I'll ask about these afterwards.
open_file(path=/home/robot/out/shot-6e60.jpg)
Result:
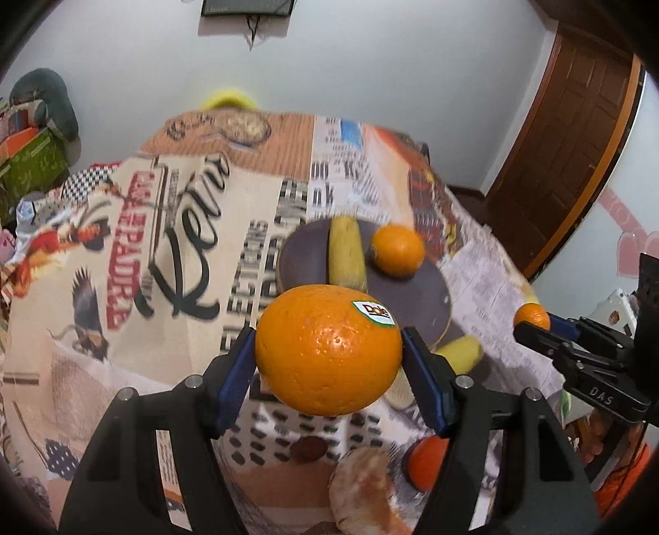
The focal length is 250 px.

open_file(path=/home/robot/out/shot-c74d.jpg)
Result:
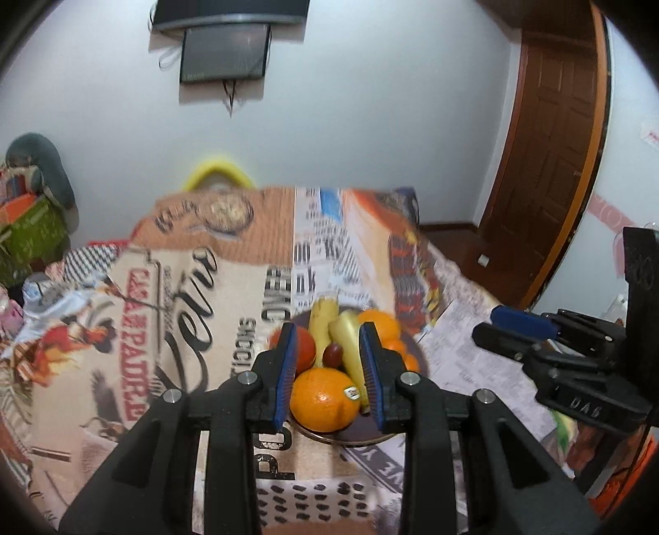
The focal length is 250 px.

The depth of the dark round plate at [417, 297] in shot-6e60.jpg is 10.8 inches.
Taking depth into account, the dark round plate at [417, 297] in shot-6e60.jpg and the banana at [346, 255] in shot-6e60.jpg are 3.8 inches apart.
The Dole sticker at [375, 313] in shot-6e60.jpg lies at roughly 4.2 inches from the camera.
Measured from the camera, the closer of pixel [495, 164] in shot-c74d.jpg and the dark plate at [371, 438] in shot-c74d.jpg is the dark plate at [371, 438] in shot-c74d.jpg.
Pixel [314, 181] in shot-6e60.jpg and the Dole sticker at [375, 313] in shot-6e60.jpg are 13.6 inches apart.
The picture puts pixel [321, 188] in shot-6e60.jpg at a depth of 15.5 inches.
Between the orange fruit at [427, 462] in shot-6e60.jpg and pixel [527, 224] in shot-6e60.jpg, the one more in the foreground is the orange fruit at [427, 462] in shot-6e60.jpg.
